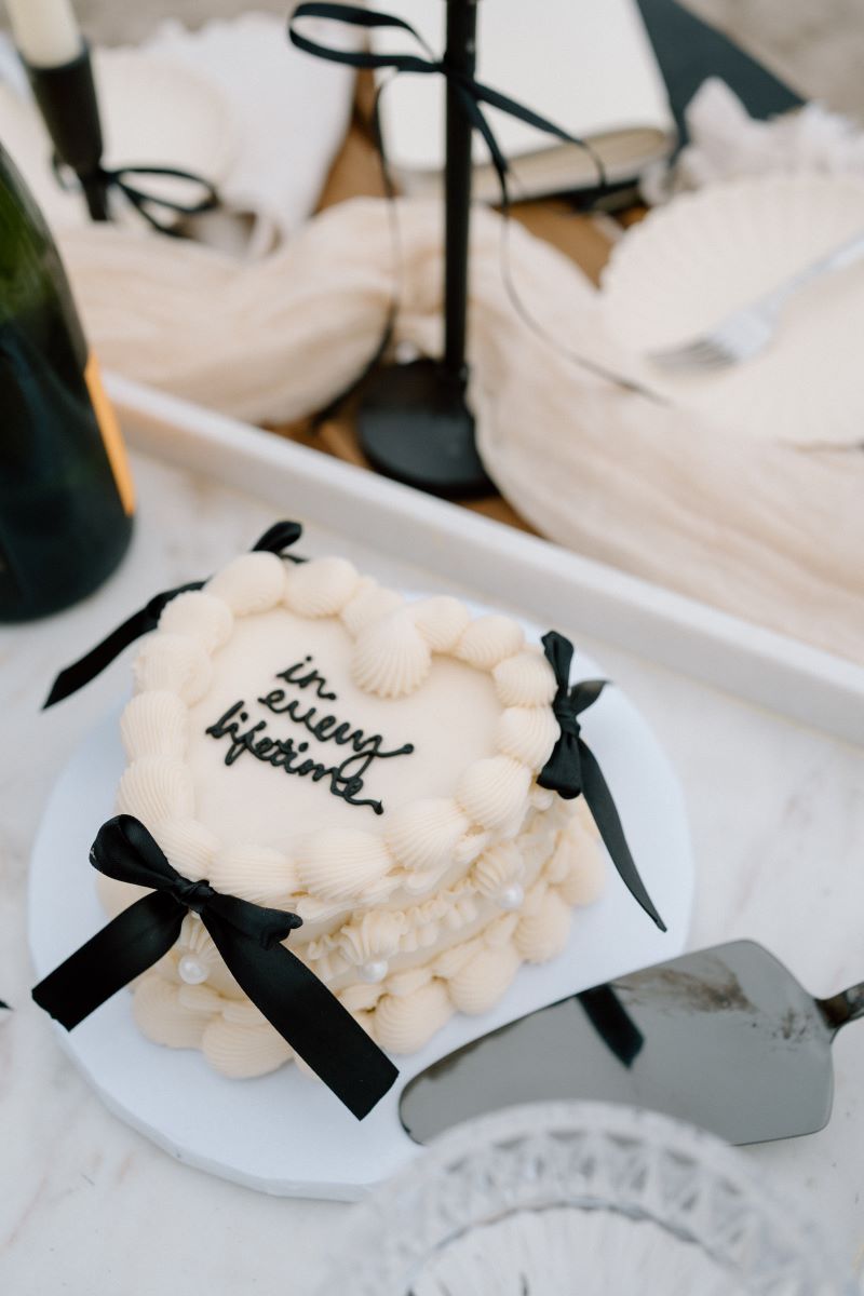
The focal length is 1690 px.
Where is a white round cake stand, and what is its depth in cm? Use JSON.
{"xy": [283, 1099], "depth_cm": 60.8}
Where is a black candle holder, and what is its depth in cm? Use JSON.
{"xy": [73, 123], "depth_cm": 79.4}
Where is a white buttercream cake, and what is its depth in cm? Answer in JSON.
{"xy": [349, 801], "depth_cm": 58.5}
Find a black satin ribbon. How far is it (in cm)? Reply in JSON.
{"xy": [240, 958], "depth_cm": 56.6}
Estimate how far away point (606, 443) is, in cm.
80.0
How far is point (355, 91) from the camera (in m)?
1.01
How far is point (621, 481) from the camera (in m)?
0.79
